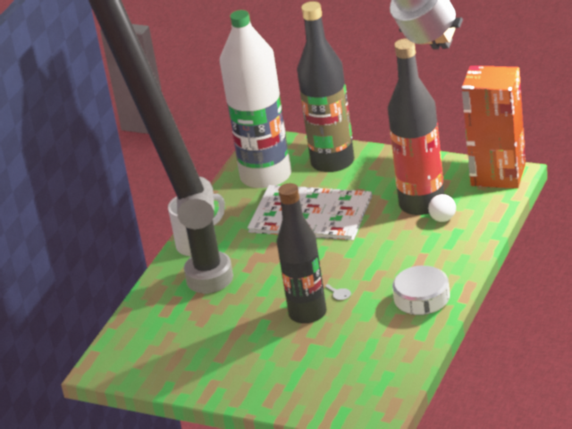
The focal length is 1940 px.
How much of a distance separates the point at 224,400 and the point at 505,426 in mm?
1225

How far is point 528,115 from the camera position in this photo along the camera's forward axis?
4.837 meters

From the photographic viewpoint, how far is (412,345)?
9.469ft

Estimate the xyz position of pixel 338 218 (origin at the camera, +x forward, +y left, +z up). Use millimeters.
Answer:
(3155, -85, -7)

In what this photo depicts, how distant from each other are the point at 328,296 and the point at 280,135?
35.0cm

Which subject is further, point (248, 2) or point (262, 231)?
point (248, 2)

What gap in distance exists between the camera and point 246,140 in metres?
3.219

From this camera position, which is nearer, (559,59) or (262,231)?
(262,231)

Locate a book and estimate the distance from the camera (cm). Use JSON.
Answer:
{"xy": [318, 210], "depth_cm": 318.1}

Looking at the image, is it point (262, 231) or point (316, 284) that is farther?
point (262, 231)

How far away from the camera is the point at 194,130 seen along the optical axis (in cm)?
498.3

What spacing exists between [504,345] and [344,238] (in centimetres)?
110.6

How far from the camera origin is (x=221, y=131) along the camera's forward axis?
4.960 metres

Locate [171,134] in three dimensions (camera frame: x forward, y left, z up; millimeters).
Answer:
(2897, 171, 119)

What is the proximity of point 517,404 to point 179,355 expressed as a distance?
1234 millimetres

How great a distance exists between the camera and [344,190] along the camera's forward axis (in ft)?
10.552

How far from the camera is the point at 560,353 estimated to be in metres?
4.092

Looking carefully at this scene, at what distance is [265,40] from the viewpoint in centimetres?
530.2
